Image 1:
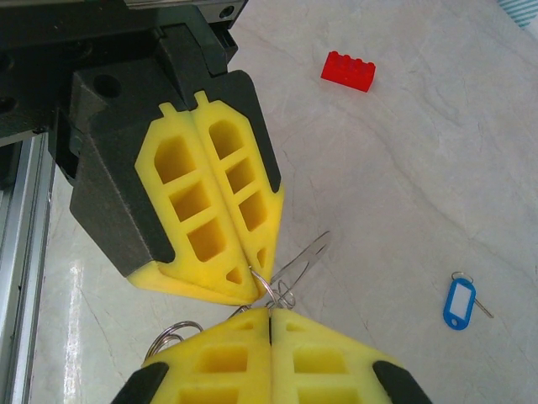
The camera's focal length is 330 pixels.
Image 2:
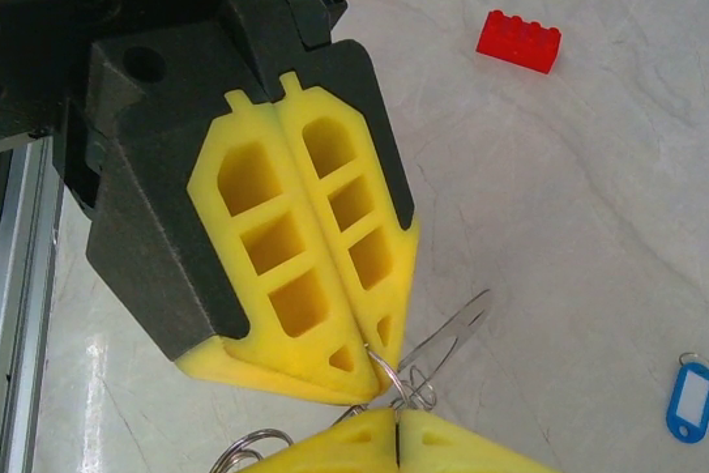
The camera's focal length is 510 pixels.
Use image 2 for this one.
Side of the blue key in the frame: right.
